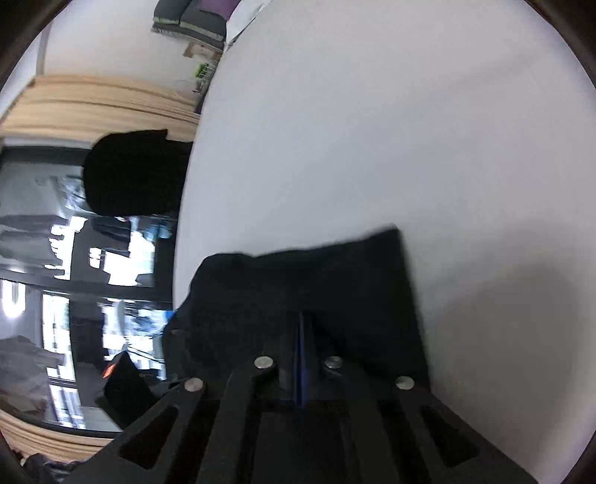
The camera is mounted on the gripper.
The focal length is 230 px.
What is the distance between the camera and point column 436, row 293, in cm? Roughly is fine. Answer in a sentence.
The estimated depth of point column 436, row 293 from the camera is 9 cm.
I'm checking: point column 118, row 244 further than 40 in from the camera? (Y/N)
Y
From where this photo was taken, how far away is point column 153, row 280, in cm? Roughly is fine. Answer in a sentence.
The distance between the lens and point column 153, row 280 is 114 cm.
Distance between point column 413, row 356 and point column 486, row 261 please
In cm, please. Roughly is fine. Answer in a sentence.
As the crow flies, point column 413, row 356 to point column 486, row 261 is 6 cm.
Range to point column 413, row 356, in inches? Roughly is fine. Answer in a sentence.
The estimated depth of point column 413, row 356 from the camera is 4 in.
